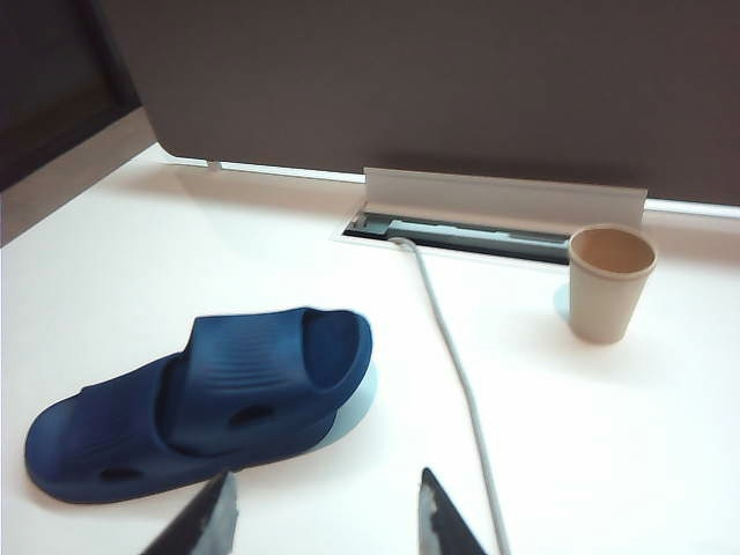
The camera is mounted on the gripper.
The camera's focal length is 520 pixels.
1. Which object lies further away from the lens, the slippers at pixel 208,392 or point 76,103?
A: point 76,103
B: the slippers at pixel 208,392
A
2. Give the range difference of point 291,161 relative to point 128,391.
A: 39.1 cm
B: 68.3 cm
A
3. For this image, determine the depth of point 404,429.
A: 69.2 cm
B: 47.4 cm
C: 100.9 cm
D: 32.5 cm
B
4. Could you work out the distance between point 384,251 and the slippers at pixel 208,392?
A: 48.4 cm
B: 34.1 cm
B
